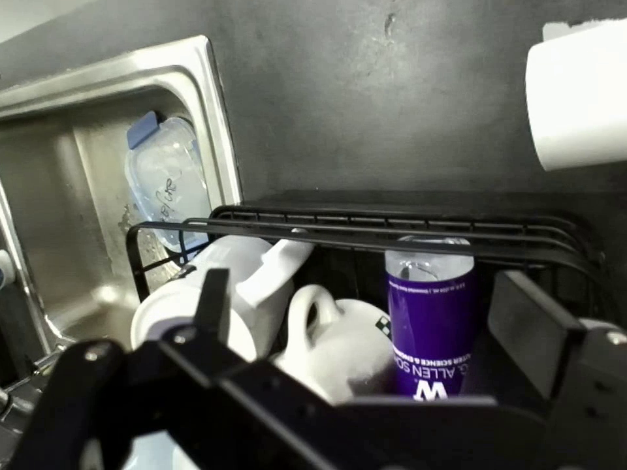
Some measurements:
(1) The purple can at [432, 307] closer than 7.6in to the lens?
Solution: No
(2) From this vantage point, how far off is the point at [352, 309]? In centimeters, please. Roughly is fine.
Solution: 35cm, roughly.
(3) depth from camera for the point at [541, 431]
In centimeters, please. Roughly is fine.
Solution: About 8cm from the camera.
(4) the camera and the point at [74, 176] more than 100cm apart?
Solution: No
